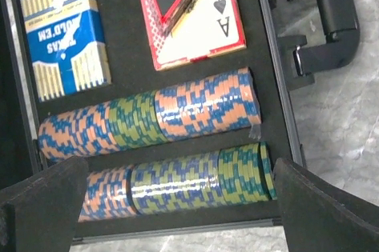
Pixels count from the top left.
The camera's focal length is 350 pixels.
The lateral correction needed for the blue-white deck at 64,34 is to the left.
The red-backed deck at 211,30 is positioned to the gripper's right.
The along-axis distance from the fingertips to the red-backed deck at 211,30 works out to 11.4 cm.
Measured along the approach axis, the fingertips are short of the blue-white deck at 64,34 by 14.4 cm.
